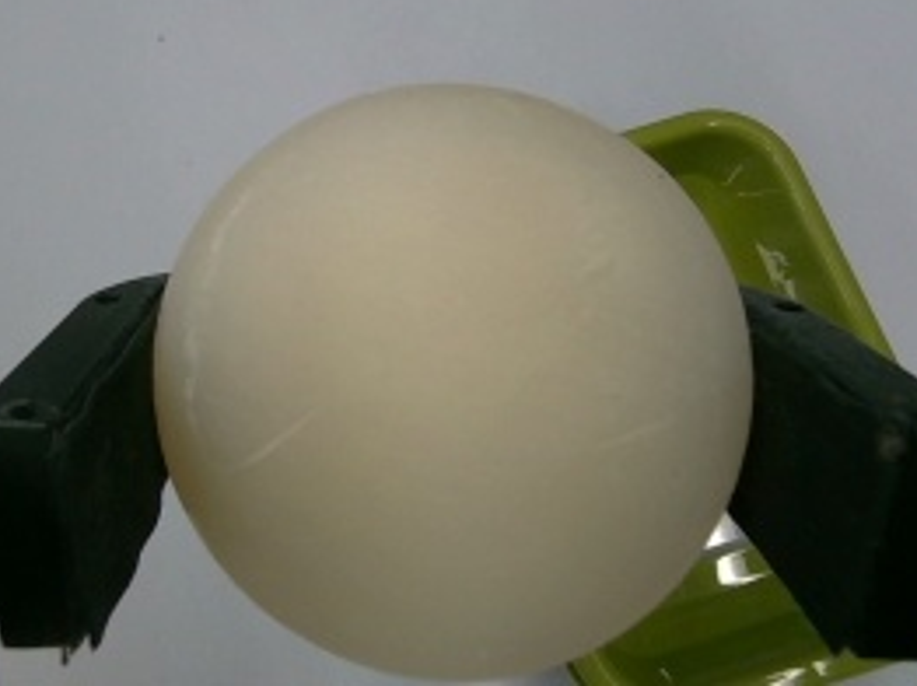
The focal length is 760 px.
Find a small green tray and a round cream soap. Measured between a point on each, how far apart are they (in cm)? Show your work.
Small green tray: pixel (729, 635), depth: about 16.5 cm
Round cream soap: pixel (456, 365), depth: about 7.5 cm
Difference in the image plane: about 10.1 cm
Depth difference = 16.5 - 7.5 = 9.0 cm
Total distance = sqrt(difference in the image plane^2 + depth difference^2) = sqrt(10.1^2 + 9.0^2) = 13.5 cm
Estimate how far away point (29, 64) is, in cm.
24.7
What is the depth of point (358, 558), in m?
0.076
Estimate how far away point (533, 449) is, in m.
0.074
